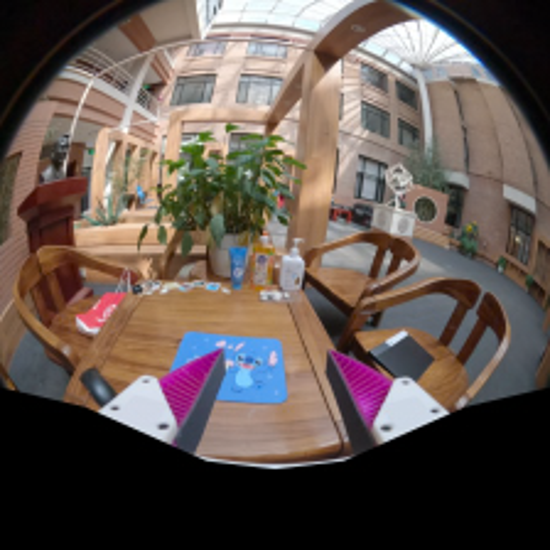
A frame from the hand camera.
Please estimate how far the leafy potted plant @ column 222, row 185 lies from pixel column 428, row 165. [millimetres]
8648 millimetres.
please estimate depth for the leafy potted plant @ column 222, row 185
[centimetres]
106.2 centimetres.
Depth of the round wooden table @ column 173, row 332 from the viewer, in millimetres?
524 millimetres.
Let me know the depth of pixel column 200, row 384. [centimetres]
10.0 centimetres.
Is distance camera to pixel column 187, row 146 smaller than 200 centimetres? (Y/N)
Y.
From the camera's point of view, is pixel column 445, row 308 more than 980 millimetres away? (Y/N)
Y.
